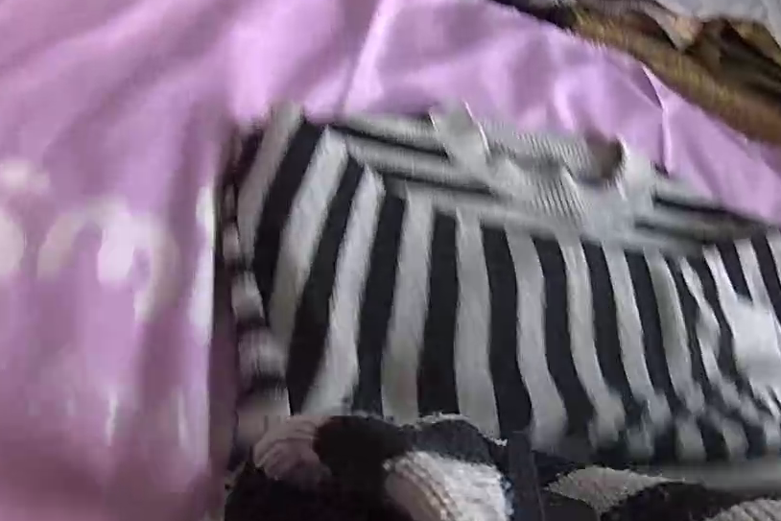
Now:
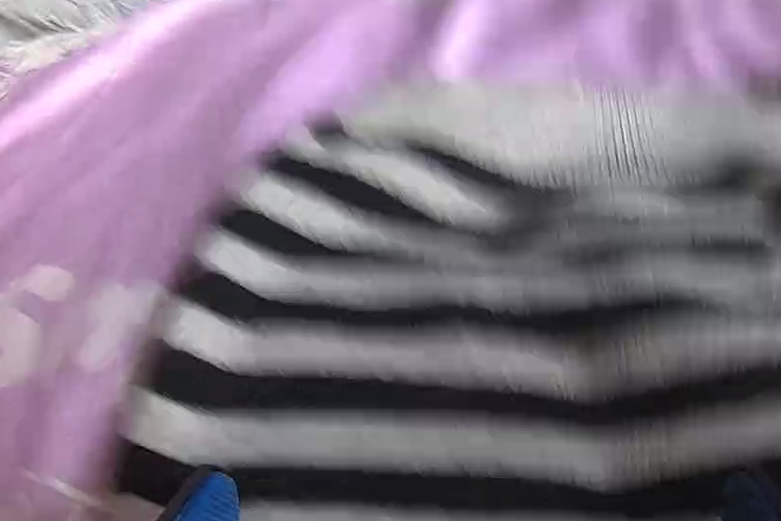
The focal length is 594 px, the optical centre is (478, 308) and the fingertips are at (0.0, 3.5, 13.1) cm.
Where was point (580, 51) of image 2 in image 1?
[471, 73]
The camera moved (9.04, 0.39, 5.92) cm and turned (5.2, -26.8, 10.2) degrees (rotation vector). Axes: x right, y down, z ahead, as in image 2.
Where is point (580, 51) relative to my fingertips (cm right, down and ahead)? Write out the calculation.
Match in image 1: (471, 73)
Lens distortion: too large to triangulate
Depth by eye ≈ 31.0 cm
Right of the camera ≈ 5.8 cm
Down from the camera ≈ -14.6 cm
Offset = (right, down, depth) - fingertips = (5.8, -14.6, 31.0) - (0.0, 3.5, 13.1) = (5.8, -18.1, 17.9) cm
If I closed now, would that point be between the fingertips? no
